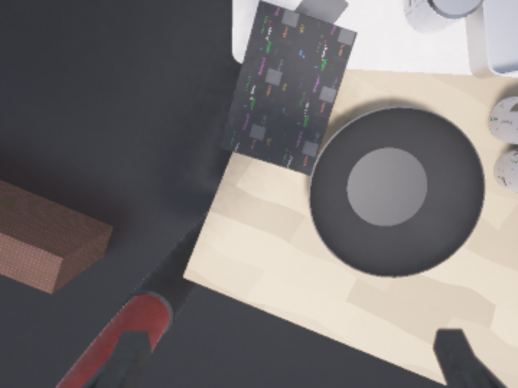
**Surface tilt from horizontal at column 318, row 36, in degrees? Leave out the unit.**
0

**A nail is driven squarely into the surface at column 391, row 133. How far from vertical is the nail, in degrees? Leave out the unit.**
40

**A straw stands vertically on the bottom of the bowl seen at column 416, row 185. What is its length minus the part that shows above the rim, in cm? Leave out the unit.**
6

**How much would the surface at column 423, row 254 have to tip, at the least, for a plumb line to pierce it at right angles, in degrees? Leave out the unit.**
51

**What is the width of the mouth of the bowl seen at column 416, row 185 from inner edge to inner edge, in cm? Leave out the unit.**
24

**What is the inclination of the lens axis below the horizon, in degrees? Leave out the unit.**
77

